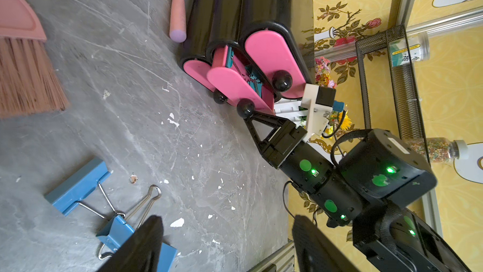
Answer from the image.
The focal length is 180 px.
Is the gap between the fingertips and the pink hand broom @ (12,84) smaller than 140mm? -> Nope.
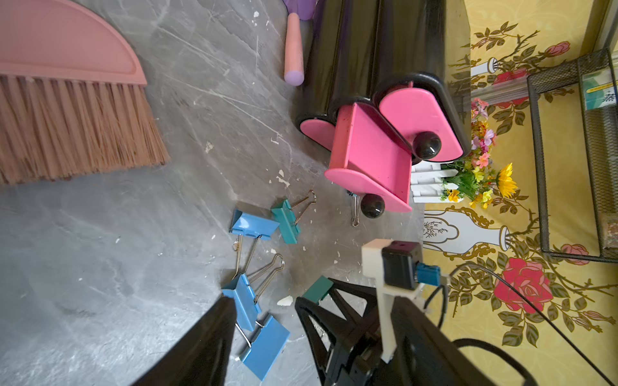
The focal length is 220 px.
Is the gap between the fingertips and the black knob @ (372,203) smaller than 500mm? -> Yep.
